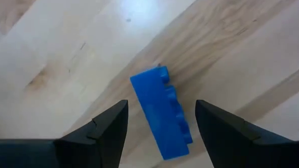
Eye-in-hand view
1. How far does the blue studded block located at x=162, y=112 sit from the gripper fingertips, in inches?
0.3 inches
